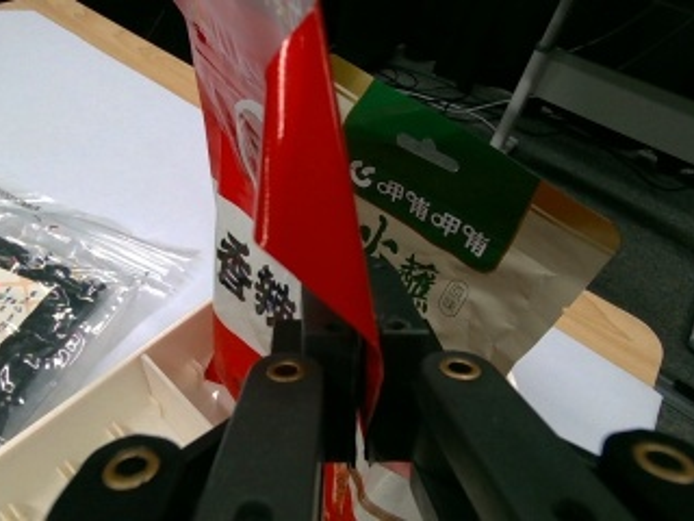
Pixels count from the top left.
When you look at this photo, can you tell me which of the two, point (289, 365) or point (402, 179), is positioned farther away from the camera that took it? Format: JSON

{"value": "point (402, 179)"}

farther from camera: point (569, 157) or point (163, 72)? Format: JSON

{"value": "point (569, 157)"}

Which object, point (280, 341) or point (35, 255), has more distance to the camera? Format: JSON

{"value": "point (35, 255)"}

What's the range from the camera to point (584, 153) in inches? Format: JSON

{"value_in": 72.4}

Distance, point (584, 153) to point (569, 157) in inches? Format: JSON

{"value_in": 3.4}

